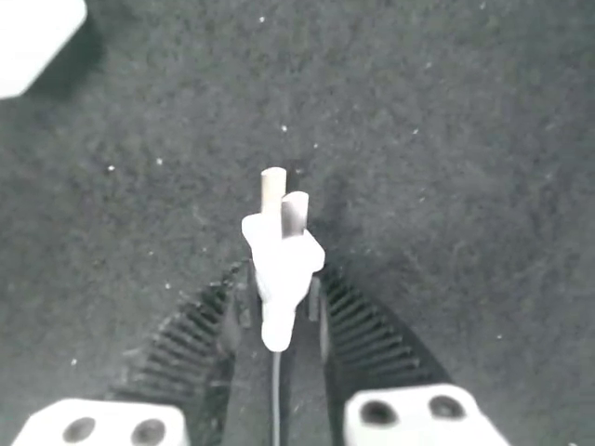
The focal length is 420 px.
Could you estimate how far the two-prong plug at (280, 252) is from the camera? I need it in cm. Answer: ~11.0cm.
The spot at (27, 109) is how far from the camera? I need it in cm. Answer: ~10.3cm.
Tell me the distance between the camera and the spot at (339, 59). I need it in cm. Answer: ~10.0cm.
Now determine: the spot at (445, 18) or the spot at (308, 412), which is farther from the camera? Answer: The spot at (308, 412).
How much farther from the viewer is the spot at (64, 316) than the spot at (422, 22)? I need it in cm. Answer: ~2.7cm.
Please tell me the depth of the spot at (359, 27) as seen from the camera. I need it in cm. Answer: ~9.7cm.
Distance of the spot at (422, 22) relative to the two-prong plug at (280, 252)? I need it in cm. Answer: ~6.4cm.
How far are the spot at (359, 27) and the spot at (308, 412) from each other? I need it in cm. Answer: ~11.5cm.
